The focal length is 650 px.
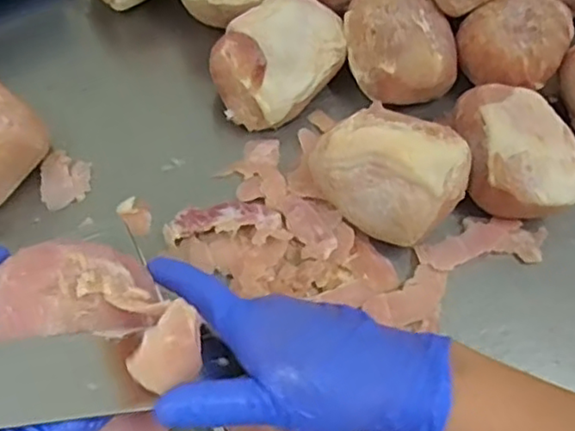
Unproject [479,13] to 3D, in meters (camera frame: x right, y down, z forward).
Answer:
(0.201, -0.212, 0.676)

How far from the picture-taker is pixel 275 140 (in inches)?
26.29

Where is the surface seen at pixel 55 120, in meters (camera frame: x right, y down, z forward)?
(-0.239, -0.098, 0.661)

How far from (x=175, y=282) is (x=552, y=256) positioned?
410 mm

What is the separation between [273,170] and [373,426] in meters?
0.37

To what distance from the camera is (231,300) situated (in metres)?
0.35

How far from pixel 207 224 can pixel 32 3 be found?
1.182 feet

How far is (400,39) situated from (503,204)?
19.0 cm

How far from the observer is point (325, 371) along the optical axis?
31.4cm

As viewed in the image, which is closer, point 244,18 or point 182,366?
point 182,366

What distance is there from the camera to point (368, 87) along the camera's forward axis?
67.2 cm

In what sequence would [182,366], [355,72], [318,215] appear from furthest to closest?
[355,72] > [318,215] > [182,366]

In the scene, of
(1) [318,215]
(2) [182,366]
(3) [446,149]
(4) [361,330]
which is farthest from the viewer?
(1) [318,215]

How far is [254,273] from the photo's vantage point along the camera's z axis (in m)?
0.58

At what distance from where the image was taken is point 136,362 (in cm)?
29.4

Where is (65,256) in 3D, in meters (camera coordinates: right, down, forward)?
(-0.116, 0.022, 0.338)

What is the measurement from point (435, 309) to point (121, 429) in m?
0.35

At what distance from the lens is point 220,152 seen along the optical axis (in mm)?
662

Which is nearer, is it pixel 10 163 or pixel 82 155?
pixel 10 163

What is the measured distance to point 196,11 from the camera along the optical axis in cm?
68.4

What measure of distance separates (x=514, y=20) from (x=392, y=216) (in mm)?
267

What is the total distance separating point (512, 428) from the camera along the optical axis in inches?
11.97

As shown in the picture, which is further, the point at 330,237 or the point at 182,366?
the point at 330,237
